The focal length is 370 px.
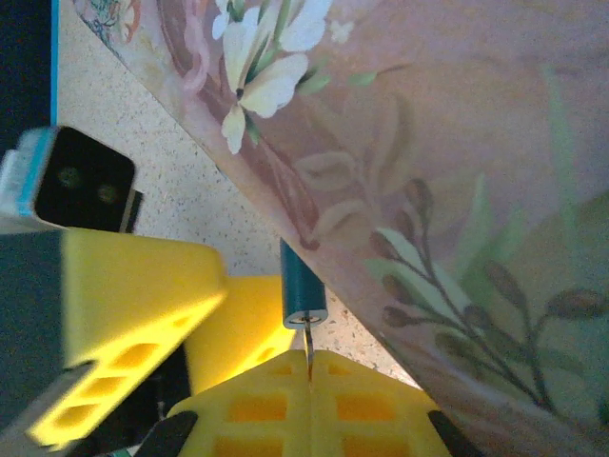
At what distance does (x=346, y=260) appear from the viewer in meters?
0.06

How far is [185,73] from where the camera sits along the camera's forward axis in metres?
0.09

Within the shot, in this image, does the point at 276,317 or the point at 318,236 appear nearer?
the point at 318,236

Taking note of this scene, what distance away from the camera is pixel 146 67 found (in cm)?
9.9

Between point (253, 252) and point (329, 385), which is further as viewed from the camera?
point (253, 252)

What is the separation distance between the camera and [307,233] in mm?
67

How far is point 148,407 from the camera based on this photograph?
0.14m

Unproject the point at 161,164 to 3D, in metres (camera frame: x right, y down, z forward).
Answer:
(-0.110, -0.052, 0.282)

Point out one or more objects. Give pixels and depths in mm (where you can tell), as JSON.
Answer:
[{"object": "key", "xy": [308, 340]}, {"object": "padlock", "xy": [303, 286], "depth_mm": 95}]

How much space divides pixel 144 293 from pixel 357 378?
5.3 centimetres

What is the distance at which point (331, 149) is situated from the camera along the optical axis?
0.199 feet

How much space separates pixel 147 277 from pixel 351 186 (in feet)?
0.19

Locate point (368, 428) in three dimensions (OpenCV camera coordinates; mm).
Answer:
(10, 32, 60)

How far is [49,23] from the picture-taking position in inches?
20.57

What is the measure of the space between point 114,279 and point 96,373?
0.070 ft

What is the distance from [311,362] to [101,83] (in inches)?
15.54

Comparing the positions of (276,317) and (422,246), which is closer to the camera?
(422,246)

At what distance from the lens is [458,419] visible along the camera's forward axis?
0.183ft
